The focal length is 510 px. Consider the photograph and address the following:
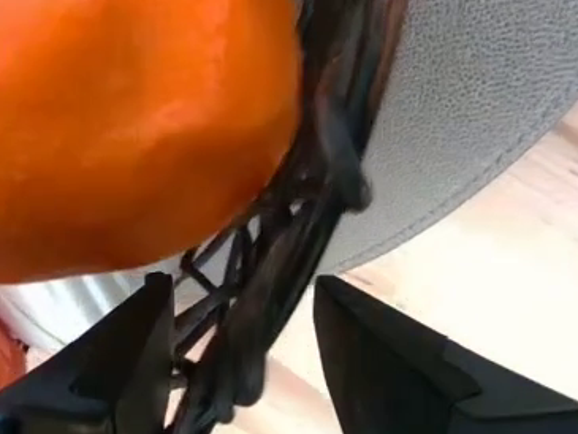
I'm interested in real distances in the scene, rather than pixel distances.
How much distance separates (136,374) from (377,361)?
36 millimetres

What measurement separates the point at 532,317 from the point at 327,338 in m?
0.107

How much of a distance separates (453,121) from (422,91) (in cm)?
1.3

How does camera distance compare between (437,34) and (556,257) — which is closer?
(437,34)

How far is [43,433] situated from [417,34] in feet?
0.467

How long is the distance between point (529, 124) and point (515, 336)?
0.239 ft

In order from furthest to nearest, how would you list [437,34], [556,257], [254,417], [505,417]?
[254,417], [556,257], [437,34], [505,417]

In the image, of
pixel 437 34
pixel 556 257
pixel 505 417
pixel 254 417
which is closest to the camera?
pixel 505 417

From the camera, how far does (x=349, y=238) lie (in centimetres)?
18.3

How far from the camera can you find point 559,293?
0.174 m

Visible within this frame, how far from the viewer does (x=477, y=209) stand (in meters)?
0.170

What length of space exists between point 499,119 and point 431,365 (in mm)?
103

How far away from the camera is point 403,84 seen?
0.512 ft

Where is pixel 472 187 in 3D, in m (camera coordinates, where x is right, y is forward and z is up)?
(0.054, 0.164, 0.009)

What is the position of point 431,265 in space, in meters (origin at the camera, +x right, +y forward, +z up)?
(0.047, 0.183, -0.016)

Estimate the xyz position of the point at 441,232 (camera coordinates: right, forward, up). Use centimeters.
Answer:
(4.8, 17.6, -0.5)

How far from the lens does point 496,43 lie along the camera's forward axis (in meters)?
0.147

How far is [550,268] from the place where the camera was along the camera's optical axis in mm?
172

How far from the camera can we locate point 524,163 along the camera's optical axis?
16.1cm

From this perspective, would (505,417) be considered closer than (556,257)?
Yes

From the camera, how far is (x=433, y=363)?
0.071 metres

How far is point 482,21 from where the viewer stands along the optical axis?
0.145 metres

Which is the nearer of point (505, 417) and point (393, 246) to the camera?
point (505, 417)
